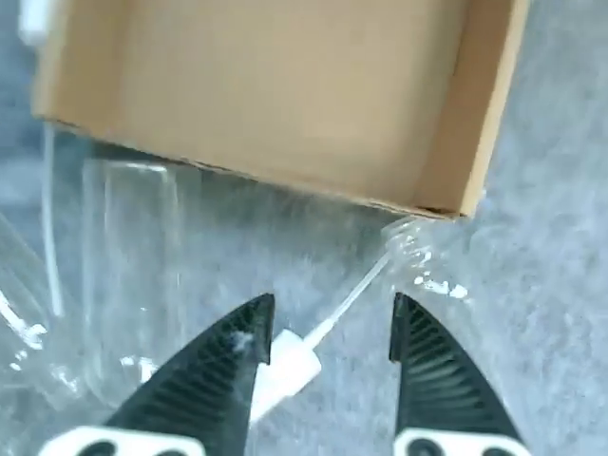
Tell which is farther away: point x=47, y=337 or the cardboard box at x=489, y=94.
point x=47, y=337
